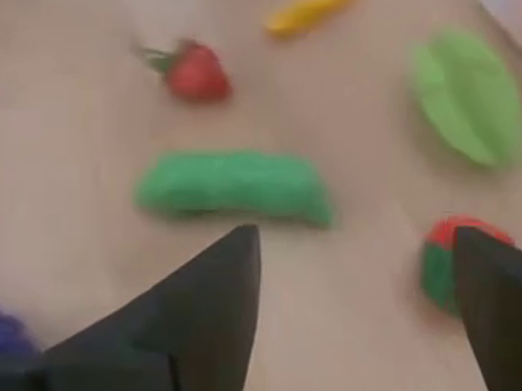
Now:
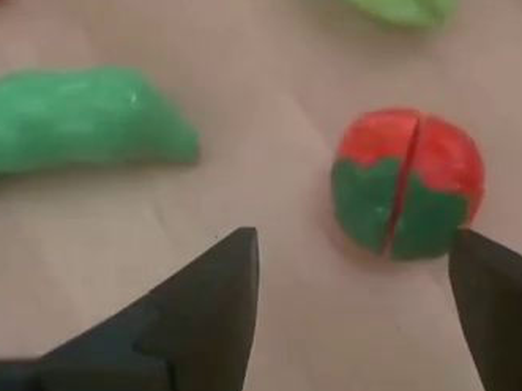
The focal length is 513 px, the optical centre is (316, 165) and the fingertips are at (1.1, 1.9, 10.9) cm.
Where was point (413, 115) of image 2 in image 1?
[478, 221]
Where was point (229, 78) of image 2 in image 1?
[358, 178]
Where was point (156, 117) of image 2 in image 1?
[310, 193]
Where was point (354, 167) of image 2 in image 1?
[434, 249]
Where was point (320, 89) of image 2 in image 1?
[417, 197]
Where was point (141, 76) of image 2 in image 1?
[307, 166]
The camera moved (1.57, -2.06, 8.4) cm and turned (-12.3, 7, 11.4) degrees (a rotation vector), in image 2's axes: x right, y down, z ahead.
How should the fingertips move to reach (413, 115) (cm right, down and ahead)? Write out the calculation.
Match in image 1: (478, 221)
Lens distortion: small
Corrected for the turn = (478, 221) rotated by (12.3, -7, -11.4) degrees = (409, 85)
Shift in y = 85 - 115 = -30 px
Pixels from centre = 85 - 165 = -80 px
Depth = (focal length × move down - pixels from centre × move ahead) / shift = (513 × (-2.06) - (-80) × 8.4) / (-30) = (-1056.78 - (-672)) / (-30) = -384.78 / (-30) = 12.8 cm
Right of the camera = (x - centre x) × depth / focal length = (413 - 316) × 12.8 / 513 = 2.4 cm
Down from the camera = (y - centre y) × depth / focal length = (115 - 165) × 12.8 / 513 = -1.2 cm
From the fingertips = (right, down, depth) - fingertips = (2.4, -1.2, 12.8) - (1.1, 1.9, 10.9) = (1.3, -3.1, 1.9) cm
Would closing now pinch that exact spot? no
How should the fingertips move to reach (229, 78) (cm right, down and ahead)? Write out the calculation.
Match in image 1: (358, 178)
Lens distortion: small
Corrected for the turn = (358, 178) rotated by (12.3, -7, -11.4) degrees = (286, 65)
Shift in x = 286 - 229 = 57 px
Pixels from centre = 286 - 316 = -30 px
Depth = (focal length × move right - pixels from centre × move ahead) / shift = (513 × 1.57 - (-30) × 8.4) / 57 = (805.41 - (-252)) / 57 = 1057.41 / 57 = 18.6 cm
Right of the camera = (x - centre x) × depth / focal length = (229 - 316) × 18.6 / 513 = -3.2 cm
Down from the camera = (y - centre y) × depth / focal length = (78 - 165) × 18.6 / 513 = -3.2 cm
From the fingertips = (right, down, depth) - fingertips = (-3.2, -3.2, 18.6) - (1.1, 1.9, 10.9) = (-4.3, -5.1, 7.7) cm
Would closing now pinch that exact spot? no
